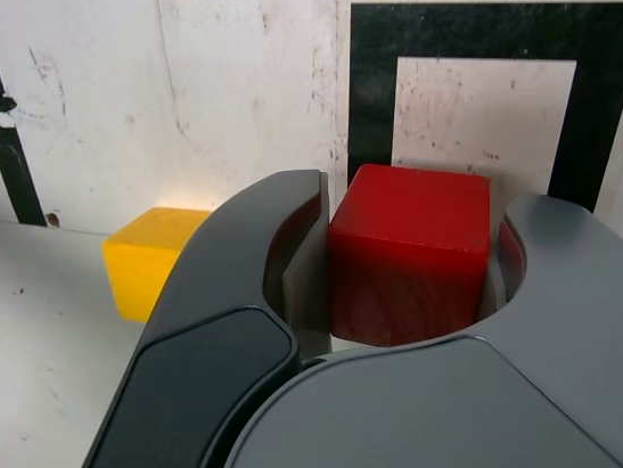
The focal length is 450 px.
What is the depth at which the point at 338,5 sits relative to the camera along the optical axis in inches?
6.31

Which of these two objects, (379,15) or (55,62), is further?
(55,62)

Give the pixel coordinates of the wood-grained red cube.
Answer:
(409,259)

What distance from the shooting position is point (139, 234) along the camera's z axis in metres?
0.198

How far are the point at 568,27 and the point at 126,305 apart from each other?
0.678ft

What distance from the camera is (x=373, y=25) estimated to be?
160mm

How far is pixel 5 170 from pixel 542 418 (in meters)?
0.272

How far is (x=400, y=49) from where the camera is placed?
0.529ft

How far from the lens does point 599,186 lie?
0.164 metres

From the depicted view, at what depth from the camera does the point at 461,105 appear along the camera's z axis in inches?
6.47

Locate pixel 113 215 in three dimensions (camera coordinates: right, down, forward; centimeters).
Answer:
(-10.3, -0.9, 23.1)

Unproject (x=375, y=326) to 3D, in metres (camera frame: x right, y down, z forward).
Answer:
(0.017, 0.025, 0.119)

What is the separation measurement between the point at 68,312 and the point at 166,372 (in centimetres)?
24.4

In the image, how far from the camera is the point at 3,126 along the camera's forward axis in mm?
225

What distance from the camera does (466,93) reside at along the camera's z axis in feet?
0.532

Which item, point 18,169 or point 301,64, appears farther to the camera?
point 18,169

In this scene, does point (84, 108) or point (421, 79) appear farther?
point (84, 108)

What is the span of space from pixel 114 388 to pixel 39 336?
0.197 feet
